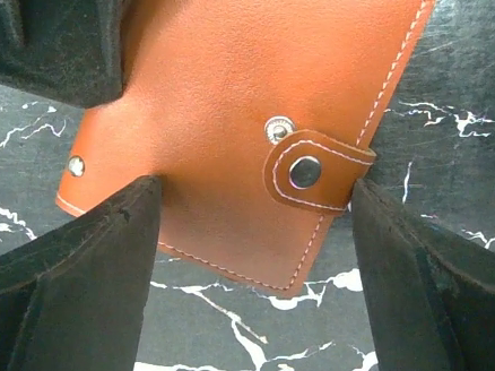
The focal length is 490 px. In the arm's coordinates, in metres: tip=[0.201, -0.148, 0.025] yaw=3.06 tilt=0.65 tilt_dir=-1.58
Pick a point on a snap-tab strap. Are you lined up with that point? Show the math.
Snap-tab strap: at (314, 166)
Going straight down, the gripper lands at: (253, 188)
Gap right in the image: about 0.017 m
Gap up in the image: about 0.007 m
Image right, in the arm's axes = (cos(yaw), sin(yaw)) = (cos(3.06), sin(3.06)) = (-0.997, 0.082)
Image up, in the arm's axes = (-sin(yaw), cos(yaw)) = (-0.082, -0.997)
Move = gap right * image right + gap up * image up = 0.017 * (-0.997, 0.082) + 0.007 * (-0.082, -0.997) = (-0.018, -0.006) m
New position = tip + move = (0.201, -0.148) + (-0.018, -0.006) = (0.183, -0.154) m
Distance to move = sqrt((-0.018)^2 + (-0.006)^2) = 0.019 m
Lined up (within 0.02 m)? 0.019 < 0.02, so yes
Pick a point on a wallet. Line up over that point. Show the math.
Wallet: at (271, 25)
Going straight down, the gripper lands at: (253, 188)
Gap right in the image: about 0.005 m
Gap up in the image: about 0.049 m
Image right, in the arm's axes = (cos(yaw), sin(yaw)) = (cos(3.06), sin(3.06)) = (-0.997, 0.082)
Image up, in the arm's axes = (-sin(yaw), cos(yaw)) = (-0.082, -0.997)
Move = gap right * image right + gap up * image up = 0.005 * (-0.997, 0.082) + 0.049 * (-0.082, -0.997) = (-0.009, -0.048) m
New position = tip + move = (0.201, -0.148) + (-0.009, -0.048) = (0.192, -0.196) m
Distance to move = sqrt((-0.009)^2 + (-0.048)^2) = 0.049 m
Already lined up (within 0.02 m)? 0.049 >= 0.02, so no
